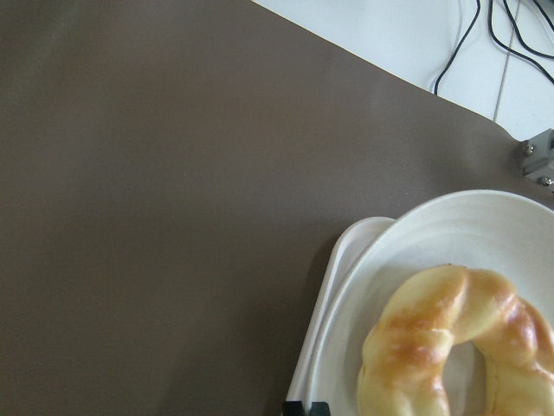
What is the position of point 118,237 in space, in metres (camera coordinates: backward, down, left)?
(-0.219, 0.015, 0.087)

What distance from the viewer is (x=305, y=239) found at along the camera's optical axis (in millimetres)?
251

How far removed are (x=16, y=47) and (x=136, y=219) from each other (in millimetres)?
126

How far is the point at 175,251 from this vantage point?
0.746ft

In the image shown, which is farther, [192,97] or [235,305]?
[192,97]

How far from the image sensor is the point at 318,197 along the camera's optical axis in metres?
0.26

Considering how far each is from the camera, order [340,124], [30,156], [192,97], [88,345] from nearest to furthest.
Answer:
[88,345], [30,156], [192,97], [340,124]

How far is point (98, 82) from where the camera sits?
244mm

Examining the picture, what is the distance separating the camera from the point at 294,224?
25.3 centimetres

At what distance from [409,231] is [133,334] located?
0.15 m

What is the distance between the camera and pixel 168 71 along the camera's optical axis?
255 millimetres

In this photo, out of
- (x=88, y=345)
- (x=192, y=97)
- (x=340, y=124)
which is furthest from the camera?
(x=340, y=124)

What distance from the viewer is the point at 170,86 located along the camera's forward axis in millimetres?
253

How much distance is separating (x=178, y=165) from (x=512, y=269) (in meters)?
0.20

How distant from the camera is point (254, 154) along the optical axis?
26.0 cm

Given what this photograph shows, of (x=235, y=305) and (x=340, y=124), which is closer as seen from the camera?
(x=235, y=305)

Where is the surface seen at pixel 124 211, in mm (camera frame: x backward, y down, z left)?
(-226, 1, 86)

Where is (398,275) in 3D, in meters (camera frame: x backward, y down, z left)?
(-0.202, 0.032, -0.061)

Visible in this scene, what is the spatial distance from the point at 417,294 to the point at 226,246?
11.1cm

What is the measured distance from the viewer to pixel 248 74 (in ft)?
0.88

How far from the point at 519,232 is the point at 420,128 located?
0.12 m

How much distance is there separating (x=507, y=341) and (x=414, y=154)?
14.9 centimetres

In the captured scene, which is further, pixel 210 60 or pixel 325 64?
pixel 325 64
